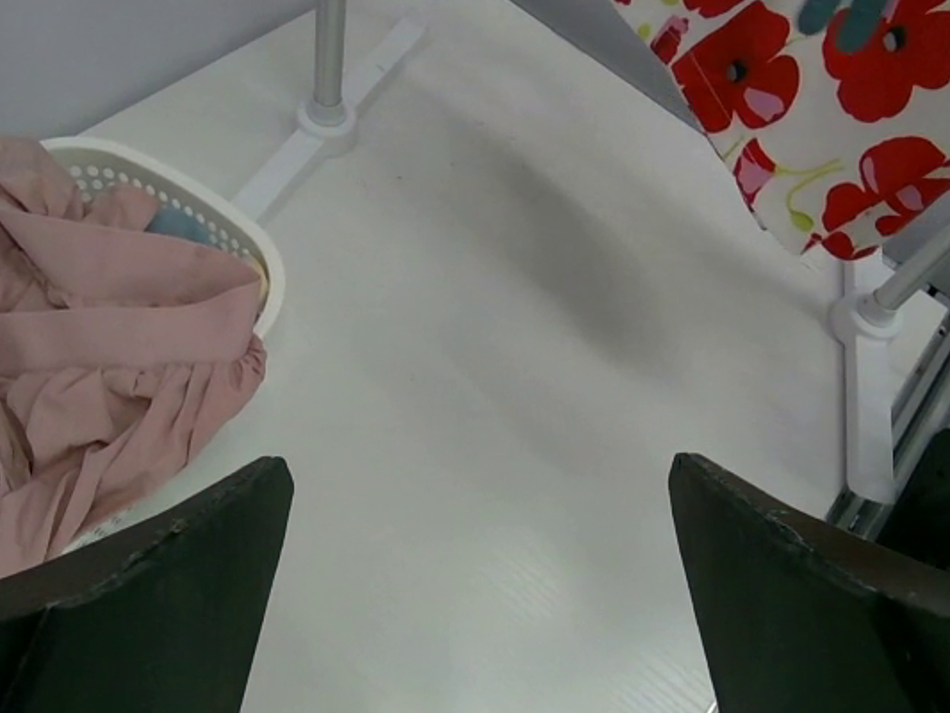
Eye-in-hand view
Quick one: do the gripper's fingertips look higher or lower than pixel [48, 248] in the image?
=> lower
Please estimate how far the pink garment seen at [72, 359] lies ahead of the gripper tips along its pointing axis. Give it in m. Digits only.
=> 0.173
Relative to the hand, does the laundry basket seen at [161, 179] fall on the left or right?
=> left
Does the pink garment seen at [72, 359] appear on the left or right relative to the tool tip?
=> left
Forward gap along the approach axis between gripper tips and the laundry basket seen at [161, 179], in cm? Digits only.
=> 34.2
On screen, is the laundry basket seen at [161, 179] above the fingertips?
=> yes
